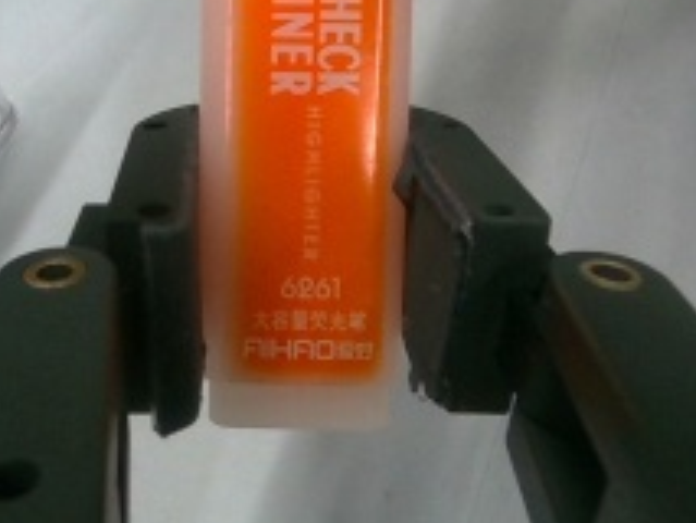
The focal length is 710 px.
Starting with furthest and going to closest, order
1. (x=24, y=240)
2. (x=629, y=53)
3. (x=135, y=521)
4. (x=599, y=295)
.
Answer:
(x=629, y=53) > (x=24, y=240) > (x=135, y=521) > (x=599, y=295)

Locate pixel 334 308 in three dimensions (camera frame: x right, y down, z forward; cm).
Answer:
(-0.2, 0.6, 8.9)

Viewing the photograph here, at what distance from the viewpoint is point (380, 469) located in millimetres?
147

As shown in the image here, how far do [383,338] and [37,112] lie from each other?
141mm

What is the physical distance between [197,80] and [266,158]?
118 mm

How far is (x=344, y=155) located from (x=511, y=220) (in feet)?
0.068

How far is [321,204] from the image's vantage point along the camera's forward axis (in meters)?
0.086

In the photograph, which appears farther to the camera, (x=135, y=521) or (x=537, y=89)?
(x=537, y=89)

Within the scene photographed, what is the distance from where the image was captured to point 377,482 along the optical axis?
0.477ft

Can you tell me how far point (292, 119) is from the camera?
0.083 m

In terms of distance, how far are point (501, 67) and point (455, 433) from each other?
97mm

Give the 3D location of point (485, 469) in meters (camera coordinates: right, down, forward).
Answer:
(0.026, 0.041, 0.147)

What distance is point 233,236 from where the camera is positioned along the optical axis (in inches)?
3.36

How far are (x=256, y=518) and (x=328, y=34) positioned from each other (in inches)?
3.93

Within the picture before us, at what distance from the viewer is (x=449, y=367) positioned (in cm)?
8.4

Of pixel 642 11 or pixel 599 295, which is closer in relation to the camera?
pixel 599 295

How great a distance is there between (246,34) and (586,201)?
114 millimetres

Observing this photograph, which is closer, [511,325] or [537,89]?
[511,325]

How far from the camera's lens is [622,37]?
0.194 metres

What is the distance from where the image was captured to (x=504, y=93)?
7.36 inches

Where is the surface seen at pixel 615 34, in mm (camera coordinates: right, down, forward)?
(69, -60, 195)

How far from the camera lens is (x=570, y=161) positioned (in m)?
0.178

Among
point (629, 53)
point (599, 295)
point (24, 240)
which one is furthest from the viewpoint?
point (629, 53)
